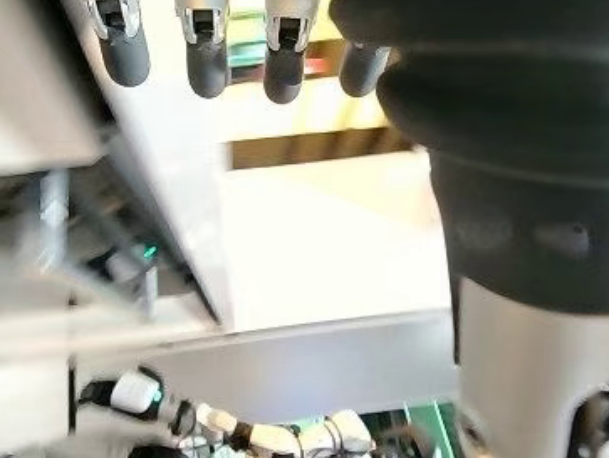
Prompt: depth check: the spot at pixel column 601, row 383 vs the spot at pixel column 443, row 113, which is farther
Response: The spot at pixel column 601, row 383.

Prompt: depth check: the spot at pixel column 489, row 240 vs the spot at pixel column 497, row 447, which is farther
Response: The spot at pixel column 497, row 447.

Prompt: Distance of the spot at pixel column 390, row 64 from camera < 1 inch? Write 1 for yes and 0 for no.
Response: 0

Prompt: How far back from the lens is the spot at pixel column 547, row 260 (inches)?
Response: Around 3.2 inches.

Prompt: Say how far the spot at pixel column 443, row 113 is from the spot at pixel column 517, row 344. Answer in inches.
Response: Around 1.8 inches.

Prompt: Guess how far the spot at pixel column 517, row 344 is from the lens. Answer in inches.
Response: Around 3.8 inches.

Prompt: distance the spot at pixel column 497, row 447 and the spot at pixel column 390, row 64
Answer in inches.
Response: Around 3.2 inches.

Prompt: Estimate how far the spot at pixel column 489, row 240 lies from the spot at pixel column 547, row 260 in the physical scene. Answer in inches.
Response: Around 0.3 inches.

